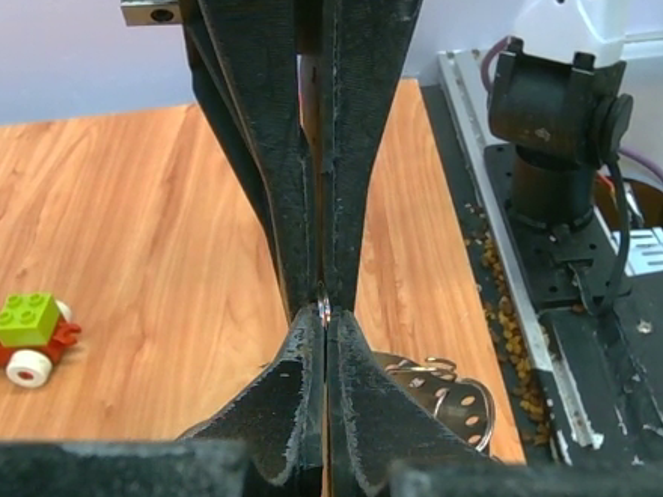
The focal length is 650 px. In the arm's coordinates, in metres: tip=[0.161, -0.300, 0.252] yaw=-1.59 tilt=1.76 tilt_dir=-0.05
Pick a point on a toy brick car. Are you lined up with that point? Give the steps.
Toy brick car: at (18, 341)
Going straight down, the gripper lands: below the image
Error right in the image ~ -0.244 m
Error up in the image ~ 0.191 m
Image right, in the arm's axes = (cos(yaw), sin(yaw)) = (cos(-1.59), sin(-1.59)) = (-0.019, -1.000)
Image up, in the arm's axes = (-sin(yaw), cos(yaw)) = (1.000, -0.019)
Move = error right * image right + error up * image up = -0.244 * (-0.019, -1.000) + 0.191 * (1.000, -0.019) = (0.196, 0.240) m
Target = tip + move = (0.161, -0.300) + (0.196, 0.240) = (0.357, -0.060) m
Distance to move = sqrt(0.196**2 + 0.240**2) = 0.310 m
Lined up (within 0.02 m)? 0.310 >= 0.02, so no
